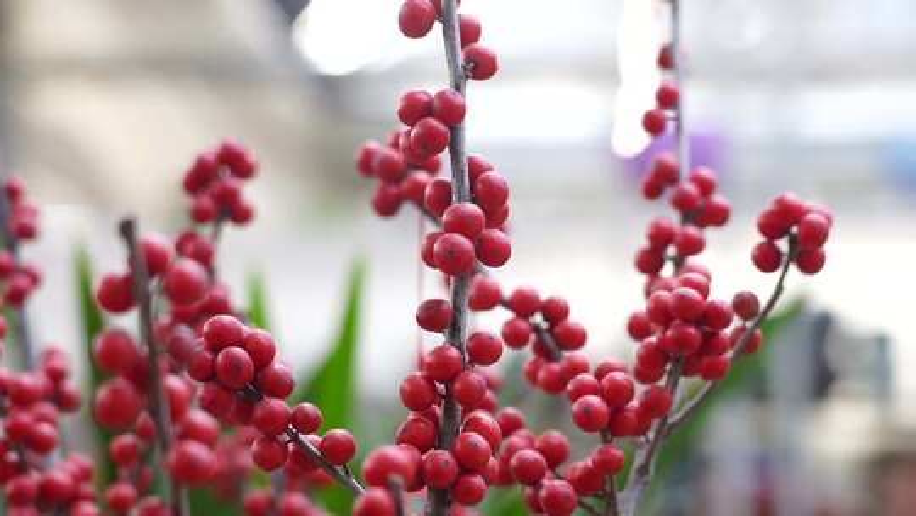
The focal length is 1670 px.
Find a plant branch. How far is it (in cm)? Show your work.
Location: (738, 345)
Edge pixels: (669, 433), (796, 250)
Size in pixels = √((796 - 669)² + (433 - 250)²) = 223 px
True size ≈ 4.5 cm
Distance from the camera = focal length · true size / size in pixels = 1670 · 4.5 / 223 = 33.7 cm
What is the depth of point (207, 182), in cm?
38.0
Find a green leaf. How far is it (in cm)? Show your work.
Location: (94, 370)
Edge pixels: (82, 246), (106, 484)
Size in pixels = √((106 - 82)² + (484 - 246)²) = 239 px
True size ≈ 6.6 cm
Distance from the camera = focal length · true size / size in pixels = 1670 · 6.6 / 239 = 46.1 cm
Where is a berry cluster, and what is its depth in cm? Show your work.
Location: (221, 184)
Edge pixels: (209, 223), (231, 141)
Size in pixels = √((231 - 209)² + (223 - 141)²) = 85 px
True size ≈ 1.9 cm
Distance from the camera = focal length · true size / size in pixels = 1670 · 1.9 / 85 = 37.3 cm
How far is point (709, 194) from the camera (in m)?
0.377
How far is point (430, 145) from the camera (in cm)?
30.7
